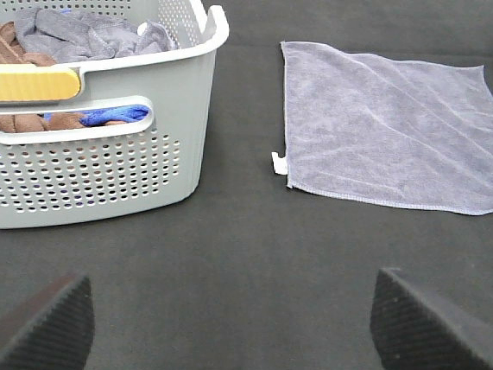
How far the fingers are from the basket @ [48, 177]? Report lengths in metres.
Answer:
0.298 metres
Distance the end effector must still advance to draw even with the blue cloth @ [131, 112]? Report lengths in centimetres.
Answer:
34.2 centimetres
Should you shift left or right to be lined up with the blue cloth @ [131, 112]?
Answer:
left
